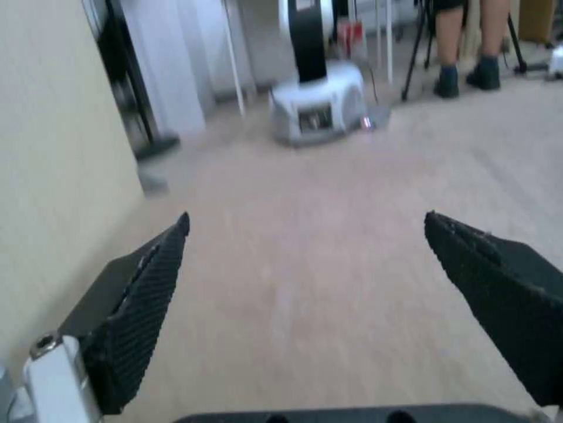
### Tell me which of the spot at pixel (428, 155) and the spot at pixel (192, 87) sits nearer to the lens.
The spot at pixel (428, 155).

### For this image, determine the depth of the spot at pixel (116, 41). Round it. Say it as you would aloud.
Seven feet.

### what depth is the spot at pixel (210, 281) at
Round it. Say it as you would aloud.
Three feet.

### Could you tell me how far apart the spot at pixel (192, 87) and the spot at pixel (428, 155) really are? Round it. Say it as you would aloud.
Six feet.

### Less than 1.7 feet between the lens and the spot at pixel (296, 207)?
No.

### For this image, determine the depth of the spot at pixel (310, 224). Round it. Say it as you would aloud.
Four feet.

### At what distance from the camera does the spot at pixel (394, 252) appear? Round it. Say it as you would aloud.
Three feet.

